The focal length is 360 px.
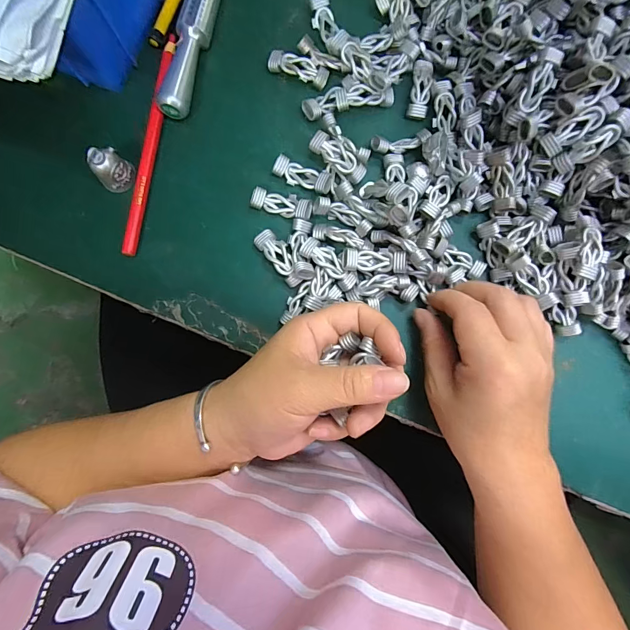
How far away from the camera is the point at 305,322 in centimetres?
21.1

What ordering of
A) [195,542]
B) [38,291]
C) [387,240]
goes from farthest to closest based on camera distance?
[38,291]
[387,240]
[195,542]

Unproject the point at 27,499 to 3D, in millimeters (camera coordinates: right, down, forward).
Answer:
(-162, 104, 206)

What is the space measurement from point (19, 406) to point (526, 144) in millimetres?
1286

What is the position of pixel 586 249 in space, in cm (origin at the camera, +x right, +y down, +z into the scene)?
(18.4, -4.5, 23.8)

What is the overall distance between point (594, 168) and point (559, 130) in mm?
35

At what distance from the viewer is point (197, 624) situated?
0.483 feet

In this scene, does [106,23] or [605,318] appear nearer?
[106,23]

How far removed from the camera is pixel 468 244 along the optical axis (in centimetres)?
27.2

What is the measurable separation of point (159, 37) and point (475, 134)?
246 millimetres

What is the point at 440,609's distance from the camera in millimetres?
195

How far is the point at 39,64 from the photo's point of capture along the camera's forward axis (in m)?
0.175

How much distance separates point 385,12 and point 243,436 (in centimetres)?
32.2

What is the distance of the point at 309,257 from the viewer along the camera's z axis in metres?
0.251

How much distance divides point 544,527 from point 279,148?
1.005 feet

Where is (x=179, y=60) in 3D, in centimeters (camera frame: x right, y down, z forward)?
(-9.8, -18.3, 25.1)

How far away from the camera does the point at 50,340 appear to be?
1006 mm

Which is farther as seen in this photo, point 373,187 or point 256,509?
point 373,187

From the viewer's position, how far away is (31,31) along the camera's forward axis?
0.553ft

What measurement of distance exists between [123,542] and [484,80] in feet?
1.183

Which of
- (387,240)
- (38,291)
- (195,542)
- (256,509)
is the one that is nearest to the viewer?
(195,542)

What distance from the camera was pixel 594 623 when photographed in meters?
0.221

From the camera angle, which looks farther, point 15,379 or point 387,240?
point 15,379
